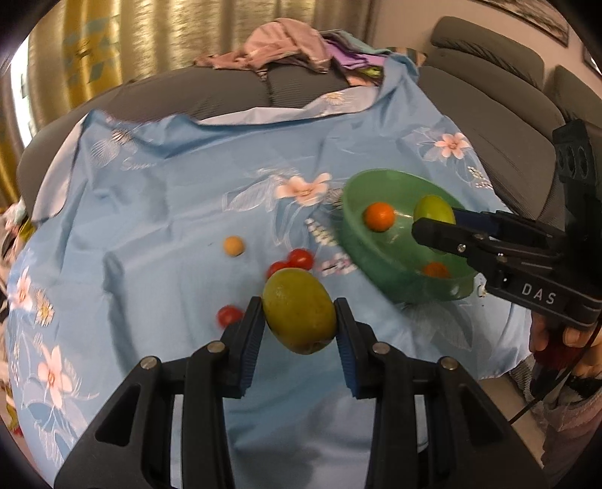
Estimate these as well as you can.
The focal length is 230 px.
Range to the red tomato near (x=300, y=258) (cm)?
26.7 centimeters
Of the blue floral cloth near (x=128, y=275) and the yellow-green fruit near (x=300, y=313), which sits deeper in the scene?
the blue floral cloth
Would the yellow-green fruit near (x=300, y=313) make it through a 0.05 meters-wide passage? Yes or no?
yes
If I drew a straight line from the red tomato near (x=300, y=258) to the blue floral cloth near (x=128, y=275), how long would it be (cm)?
23.7 centimeters
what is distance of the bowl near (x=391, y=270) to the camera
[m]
0.210 meters
